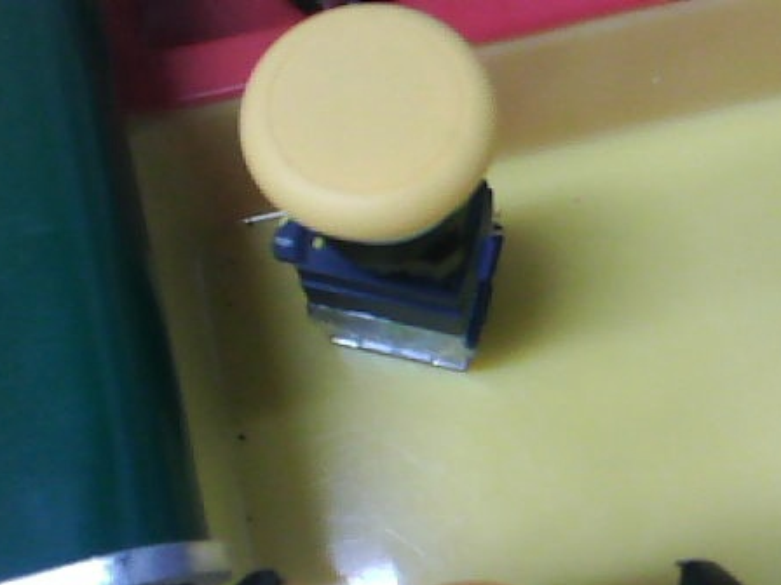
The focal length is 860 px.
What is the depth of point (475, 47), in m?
0.186
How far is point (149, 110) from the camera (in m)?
0.177
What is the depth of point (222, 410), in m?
0.194
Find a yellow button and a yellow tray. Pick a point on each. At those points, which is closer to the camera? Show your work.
Yellow button: at (368, 105), depth ~ 12.9 cm
Yellow tray: at (759, 357), depth ~ 20.0 cm
Compare the depths: 12.9 < 20.0
Answer: yellow button
